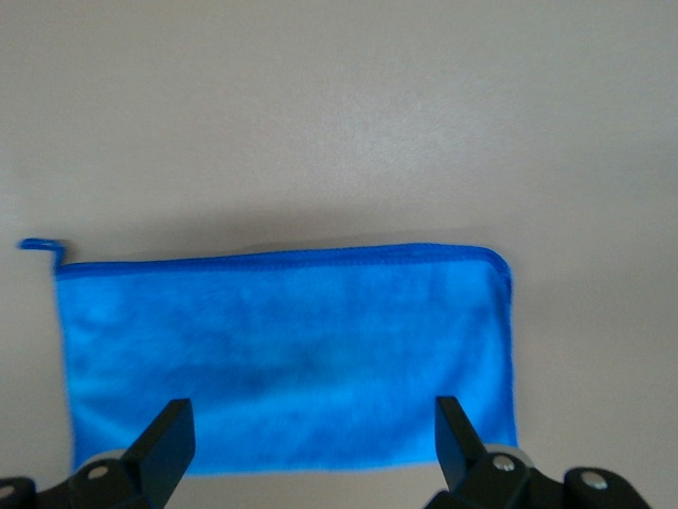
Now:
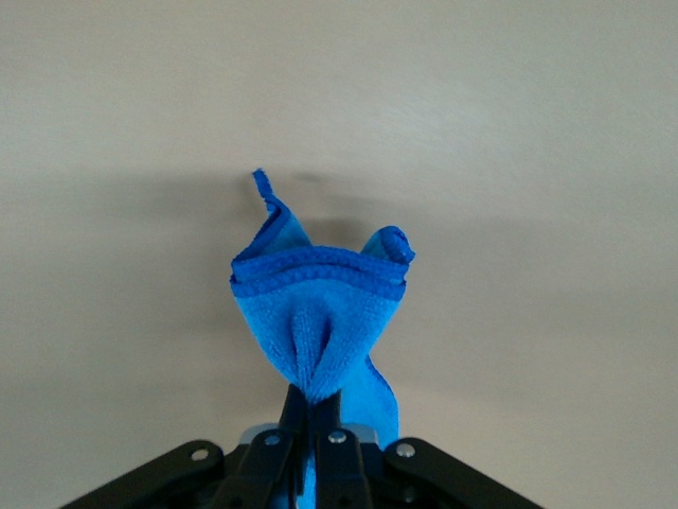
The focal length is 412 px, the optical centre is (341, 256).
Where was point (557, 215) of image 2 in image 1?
[426, 174]
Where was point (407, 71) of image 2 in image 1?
[218, 34]
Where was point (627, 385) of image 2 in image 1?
[547, 357]
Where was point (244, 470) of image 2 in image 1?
on the gripper
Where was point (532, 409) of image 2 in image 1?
hidden
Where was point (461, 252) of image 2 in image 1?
[324, 232]
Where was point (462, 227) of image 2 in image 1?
[319, 203]
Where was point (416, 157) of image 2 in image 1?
[250, 130]
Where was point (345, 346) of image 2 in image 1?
moved
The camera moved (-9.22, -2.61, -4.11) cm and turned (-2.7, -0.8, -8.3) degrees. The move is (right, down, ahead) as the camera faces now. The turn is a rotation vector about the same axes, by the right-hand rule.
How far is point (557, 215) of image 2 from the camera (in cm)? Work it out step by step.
In image 1: (426, 174)
Lens distortion: small
With the camera's turn undone = (426, 174) rotated by (2.7, 0.8, 8.3) degrees = (445, 167)
Disparity in x = 445 - 557 = -112 px
Pixels from centre = 445 - 341 = 104 px
Depth = (focal length * move right - pixels from centre * move ahead) / disparity = (412 * (-9.22) - 104 * (-4.11)) / (-112) = (-3798.64 - (-427.44)) / (-112) = -3371.2 / (-112) = 30.1 cm
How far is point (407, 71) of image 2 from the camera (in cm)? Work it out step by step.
In image 1: (218, 34)
Lens distortion: small
With the camera's turn undone = (218, 34) rotated by (2.7, 0.8, 8.3) degrees = (256, -6)
Disparity in x = 256 - 407 = -151 px
Pixels from centre = 256 - 341 = -85 px
Depth = (focal length * move right - pixels from centre * move ahead) / disparity = (412 * (-9.22) - (-85) * (-4.11)) / (-151) = (-3798.64 - 349.35) / (-151) = -4147.99 / (-151) = 27.5 cm
